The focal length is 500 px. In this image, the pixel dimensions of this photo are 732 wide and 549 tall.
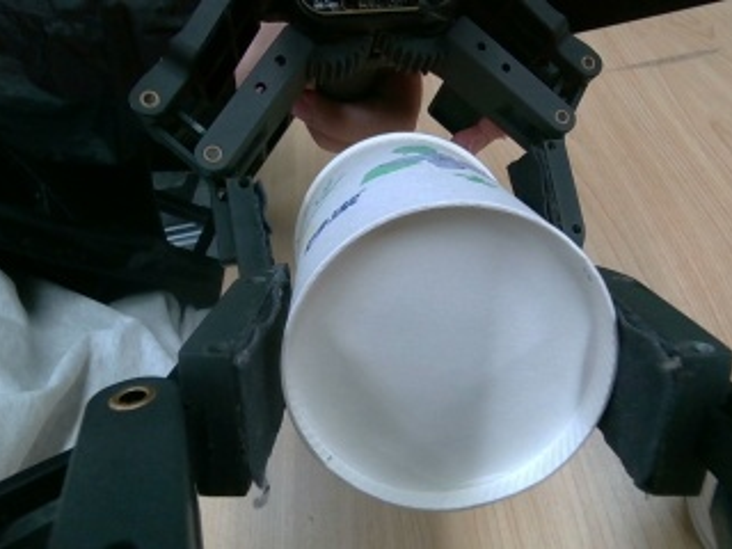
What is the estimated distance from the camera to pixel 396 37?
0.498 ft

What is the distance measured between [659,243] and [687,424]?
246 mm

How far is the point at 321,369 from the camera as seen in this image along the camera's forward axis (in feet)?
0.250

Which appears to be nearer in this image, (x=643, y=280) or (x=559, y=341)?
(x=559, y=341)

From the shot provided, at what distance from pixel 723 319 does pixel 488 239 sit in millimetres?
235

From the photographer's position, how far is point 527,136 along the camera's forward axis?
156 millimetres

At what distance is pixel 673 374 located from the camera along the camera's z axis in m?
0.065

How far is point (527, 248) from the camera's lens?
0.071 m

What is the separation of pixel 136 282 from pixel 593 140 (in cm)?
33.1

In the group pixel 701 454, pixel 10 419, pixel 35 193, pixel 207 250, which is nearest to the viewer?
pixel 701 454

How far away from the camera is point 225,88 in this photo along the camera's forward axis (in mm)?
149

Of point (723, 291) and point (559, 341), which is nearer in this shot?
point (559, 341)

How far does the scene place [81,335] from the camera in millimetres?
284

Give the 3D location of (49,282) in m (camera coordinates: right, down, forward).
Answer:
(-0.191, 0.005, 0.309)

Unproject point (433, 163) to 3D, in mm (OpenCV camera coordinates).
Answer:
(12, -20, 89)

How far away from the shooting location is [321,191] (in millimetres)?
107

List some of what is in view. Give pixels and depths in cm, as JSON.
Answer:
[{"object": "cup", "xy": [444, 353], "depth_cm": 7.6}]

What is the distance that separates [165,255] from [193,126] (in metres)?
0.228
